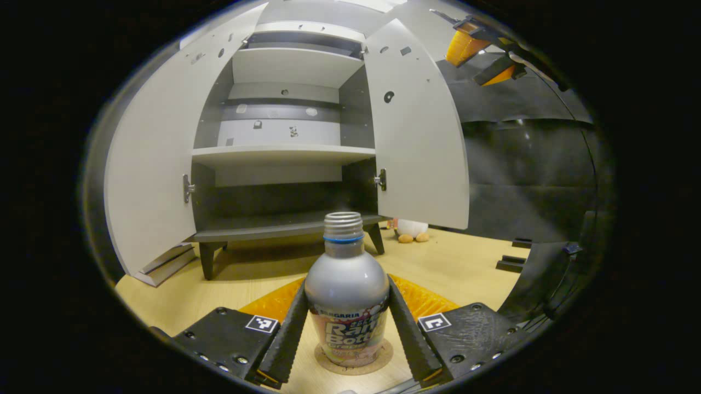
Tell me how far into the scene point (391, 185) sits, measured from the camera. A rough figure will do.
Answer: Approx. 16 inches
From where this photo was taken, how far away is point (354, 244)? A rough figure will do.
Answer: Approx. 4 inches
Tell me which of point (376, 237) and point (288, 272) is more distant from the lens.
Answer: Point (376, 237)
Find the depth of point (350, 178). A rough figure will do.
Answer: Approx. 23 inches
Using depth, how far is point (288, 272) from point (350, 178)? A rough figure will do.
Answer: Approx. 15 inches
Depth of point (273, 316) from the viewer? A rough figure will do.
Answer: Approx. 3 inches
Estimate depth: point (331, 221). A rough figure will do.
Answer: Approx. 4 inches
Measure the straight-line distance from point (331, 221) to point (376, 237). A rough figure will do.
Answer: Approx. 15 inches
